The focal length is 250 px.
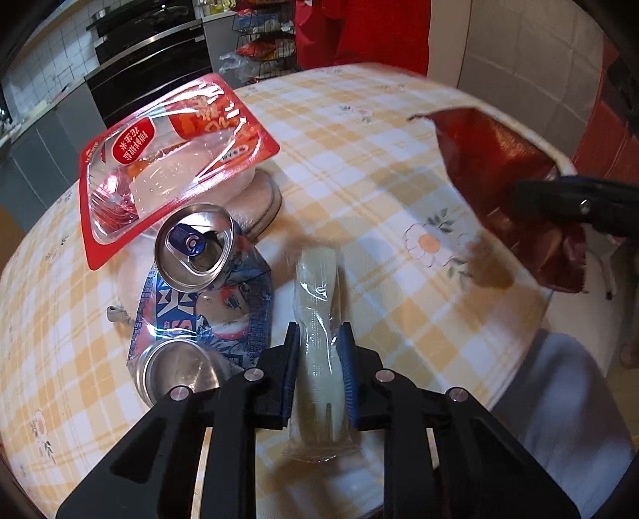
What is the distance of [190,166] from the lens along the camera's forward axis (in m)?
0.13

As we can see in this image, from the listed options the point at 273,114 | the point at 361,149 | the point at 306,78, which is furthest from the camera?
the point at 306,78

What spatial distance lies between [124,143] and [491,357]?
307mm

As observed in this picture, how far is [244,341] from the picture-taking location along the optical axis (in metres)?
0.12

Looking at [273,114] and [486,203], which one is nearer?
[486,203]

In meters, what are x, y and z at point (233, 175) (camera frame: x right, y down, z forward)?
(-0.046, -0.050, 0.124)

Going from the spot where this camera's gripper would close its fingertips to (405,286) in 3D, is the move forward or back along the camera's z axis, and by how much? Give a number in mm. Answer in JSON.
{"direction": "forward", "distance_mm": 20}

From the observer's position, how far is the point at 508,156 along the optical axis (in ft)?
0.26

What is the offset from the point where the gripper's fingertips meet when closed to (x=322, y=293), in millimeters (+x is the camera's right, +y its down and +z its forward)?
(3, -19, 7)

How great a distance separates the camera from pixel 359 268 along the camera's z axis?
158mm

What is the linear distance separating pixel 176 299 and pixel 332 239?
0.359ft

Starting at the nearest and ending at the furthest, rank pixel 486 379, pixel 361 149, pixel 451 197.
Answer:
pixel 486 379, pixel 451 197, pixel 361 149

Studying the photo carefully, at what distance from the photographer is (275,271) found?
15.9 centimetres

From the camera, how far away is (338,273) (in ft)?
0.52

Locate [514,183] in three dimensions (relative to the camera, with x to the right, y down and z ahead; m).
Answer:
(0.092, -0.038, 0.082)

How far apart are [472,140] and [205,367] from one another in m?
0.16

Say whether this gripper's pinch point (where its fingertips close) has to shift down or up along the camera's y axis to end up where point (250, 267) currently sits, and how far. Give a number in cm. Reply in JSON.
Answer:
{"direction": "up", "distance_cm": 3.4}

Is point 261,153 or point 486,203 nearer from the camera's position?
point 486,203

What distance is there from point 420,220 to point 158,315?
19.4 centimetres

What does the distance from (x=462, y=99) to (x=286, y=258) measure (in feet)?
1.70

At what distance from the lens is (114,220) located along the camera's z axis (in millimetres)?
146

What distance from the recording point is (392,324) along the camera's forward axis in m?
0.14

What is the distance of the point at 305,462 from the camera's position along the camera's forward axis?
9.8 centimetres

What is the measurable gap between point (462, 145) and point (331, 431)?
0.468ft

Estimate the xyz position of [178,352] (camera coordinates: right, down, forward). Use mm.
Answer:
(-65, 41, 97)

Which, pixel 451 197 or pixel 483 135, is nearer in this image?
pixel 483 135

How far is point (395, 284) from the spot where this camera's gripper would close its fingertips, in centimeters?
5.8
